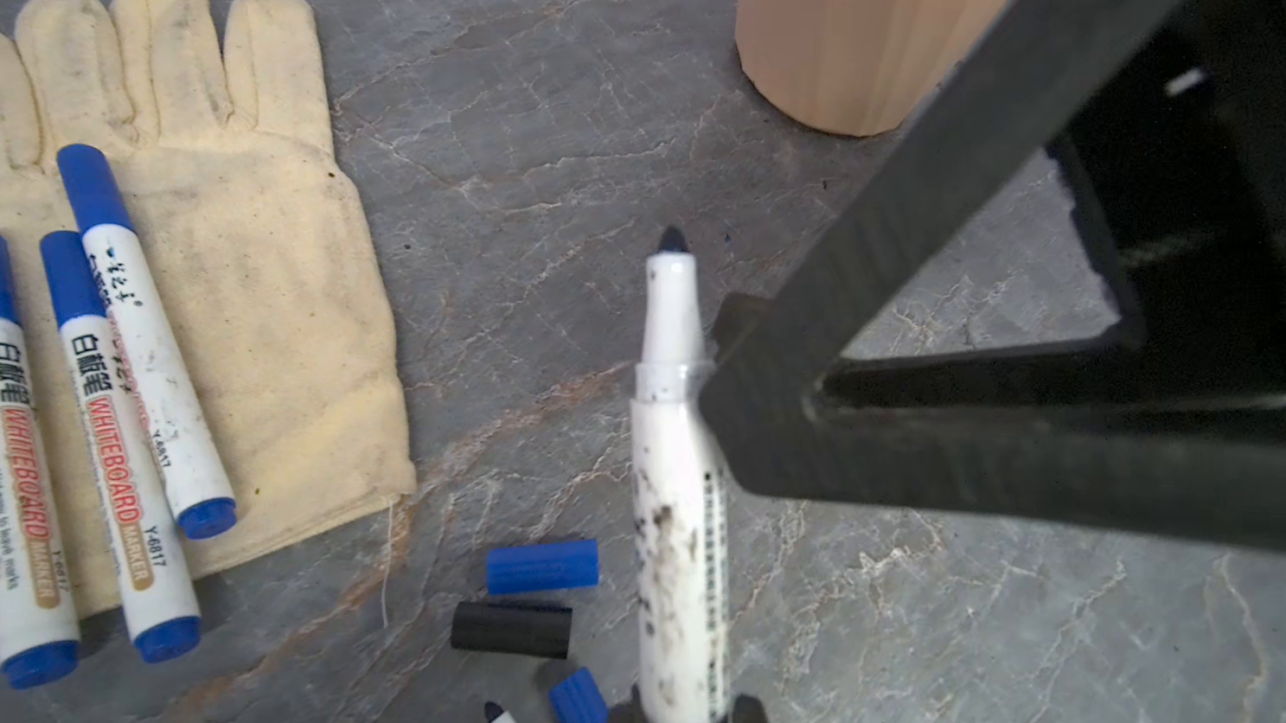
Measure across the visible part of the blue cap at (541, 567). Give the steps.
Real size: about 3.3 cm
Edges: (486, 573), (597, 561)
Size in the image = sqrt((597 - 486)^2 + (573 - 561)^2) = 112 px
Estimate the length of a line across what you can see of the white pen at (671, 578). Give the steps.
Real size: about 1.2 cm
Edges: (638, 580), (725, 577)
Size in the image = sqrt((725 - 638)^2 + (580 - 577)^2) = 87 px
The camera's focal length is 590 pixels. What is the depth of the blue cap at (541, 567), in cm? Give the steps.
Depth = focal length * real size / size in the image = 590 * 3.3 / 112 = 17.4 cm
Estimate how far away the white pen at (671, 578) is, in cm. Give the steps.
Depth = focal length * real size / size in the image = 590 * 1.2 / 87 = 8.1 cm
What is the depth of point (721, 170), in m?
0.282
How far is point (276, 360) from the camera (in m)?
0.195
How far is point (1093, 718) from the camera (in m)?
0.205
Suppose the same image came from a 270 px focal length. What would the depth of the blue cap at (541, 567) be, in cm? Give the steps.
Depth = focal length * real size / size in the image = 270 * 3.3 / 112 = 8.0 cm
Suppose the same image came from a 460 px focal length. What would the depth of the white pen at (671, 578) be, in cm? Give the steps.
Depth = focal length * real size / size in the image = 460 * 1.2 / 87 = 6.3 cm
